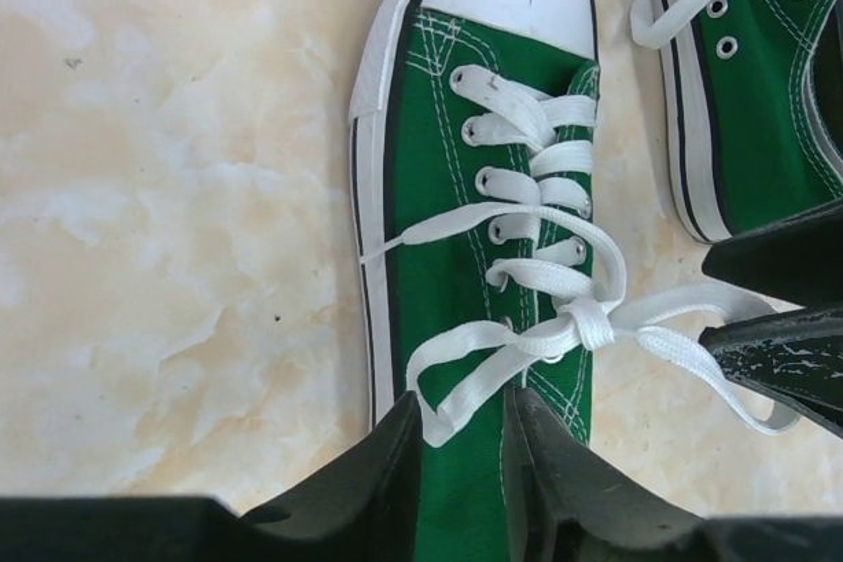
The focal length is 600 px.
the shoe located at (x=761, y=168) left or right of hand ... right
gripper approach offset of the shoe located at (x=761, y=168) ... 141 mm
